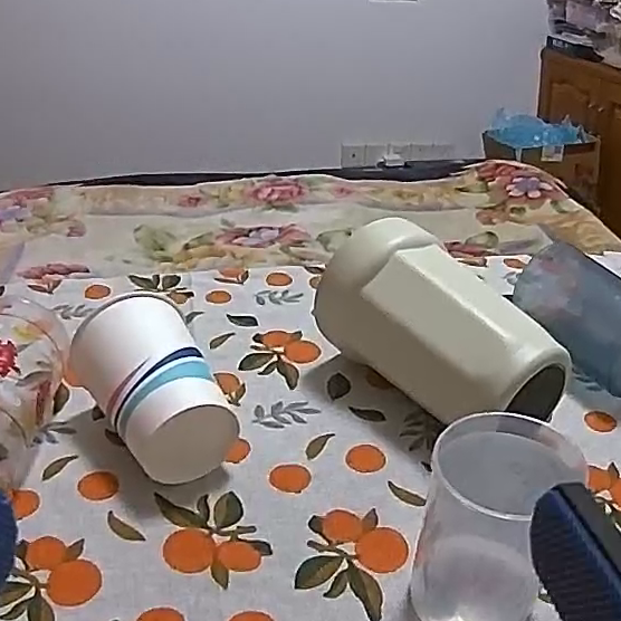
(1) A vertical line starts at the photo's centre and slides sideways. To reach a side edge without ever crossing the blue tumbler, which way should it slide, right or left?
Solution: left
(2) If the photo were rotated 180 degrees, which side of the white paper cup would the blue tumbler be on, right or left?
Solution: left
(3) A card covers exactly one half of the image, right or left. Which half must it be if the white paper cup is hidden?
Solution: left
